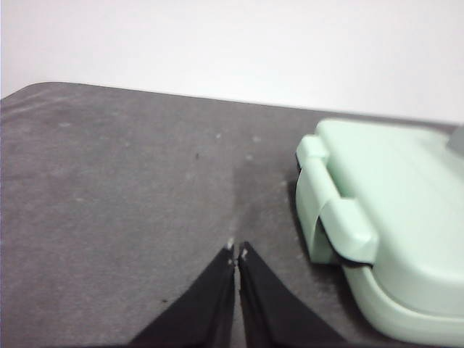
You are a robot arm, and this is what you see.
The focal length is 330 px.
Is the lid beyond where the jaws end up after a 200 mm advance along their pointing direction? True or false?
false
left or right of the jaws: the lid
right
